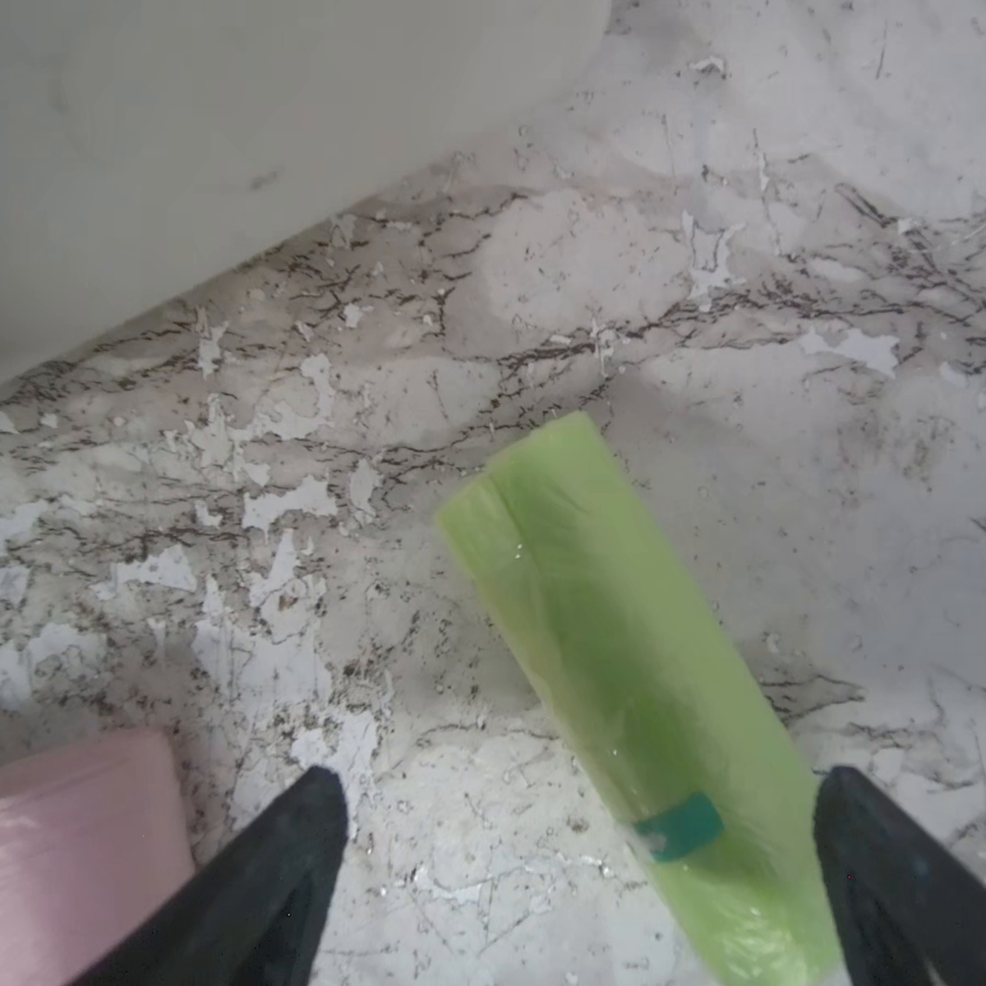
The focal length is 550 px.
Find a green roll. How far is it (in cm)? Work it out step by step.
Pixel: (635, 669)
Edges: (582, 764), (745, 664)
Size in the image = √((745 - 582)² + (764 - 664)²) = 191 px
Real size ≈ 4.7 cm
Distance = focal length · real size / size in the image = 550 · 4.7 / 191 = 13.5 cm
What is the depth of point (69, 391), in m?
0.163
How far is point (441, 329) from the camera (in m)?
0.172
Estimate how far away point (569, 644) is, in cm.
12.6
